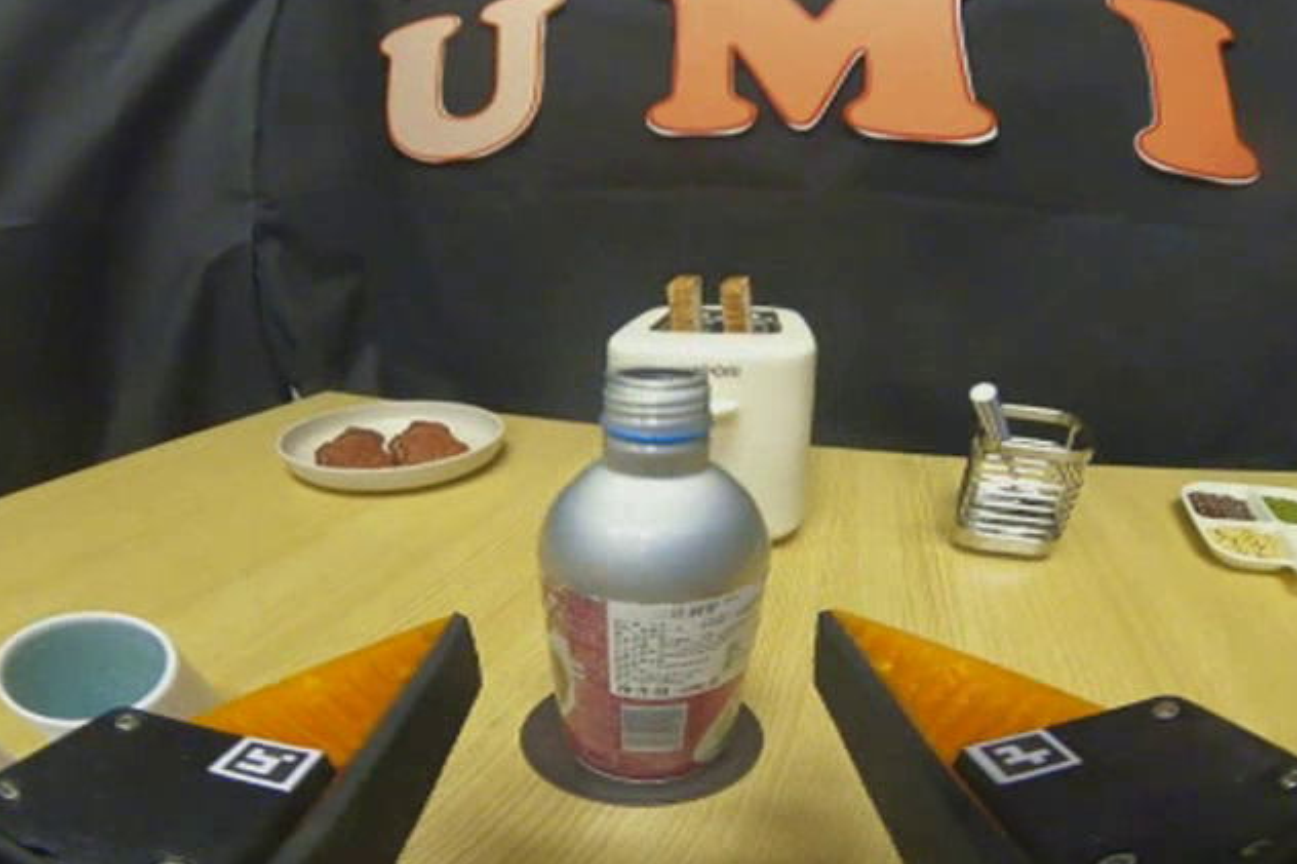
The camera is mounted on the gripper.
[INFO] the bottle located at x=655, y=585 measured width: 7 centimeters
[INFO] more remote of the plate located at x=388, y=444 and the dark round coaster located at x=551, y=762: The plate
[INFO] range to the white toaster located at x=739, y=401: 40 centimeters
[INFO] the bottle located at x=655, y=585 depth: 18 centimeters
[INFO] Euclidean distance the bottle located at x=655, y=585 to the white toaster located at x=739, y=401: 24 centimeters
